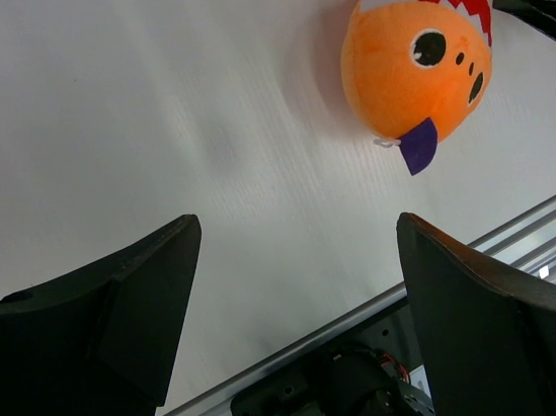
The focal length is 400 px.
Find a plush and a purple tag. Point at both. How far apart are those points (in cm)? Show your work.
Plush: pixel (416, 54), depth ≈ 23.8 cm
Purple tag: pixel (418, 145), depth ≈ 25.8 cm
Difference across the image ≈ 5.4 cm
Depth difference = 25.8 − 23.8 = 2.0 cm
Straight-line distance = √(difference across the image² + depth difference²) = √(5.4² + 2.0²) = 5.8 cm
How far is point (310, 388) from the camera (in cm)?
34.5
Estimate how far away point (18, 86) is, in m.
0.253
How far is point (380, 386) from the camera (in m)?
0.297
